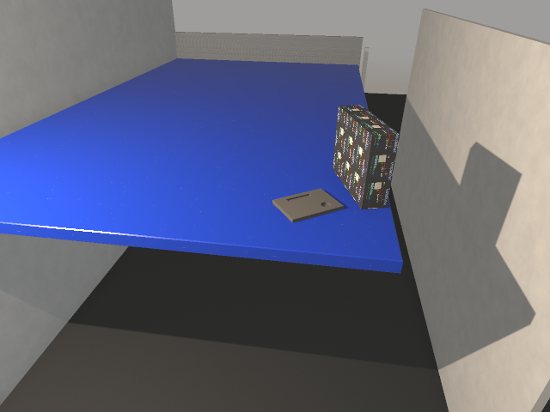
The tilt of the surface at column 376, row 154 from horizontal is 90°.
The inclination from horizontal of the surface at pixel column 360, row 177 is 90°.
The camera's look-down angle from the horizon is 30°.
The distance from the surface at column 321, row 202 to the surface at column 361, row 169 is 112 mm.
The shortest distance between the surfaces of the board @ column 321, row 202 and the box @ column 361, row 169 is 38 mm.
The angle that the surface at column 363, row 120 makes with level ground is 1°.
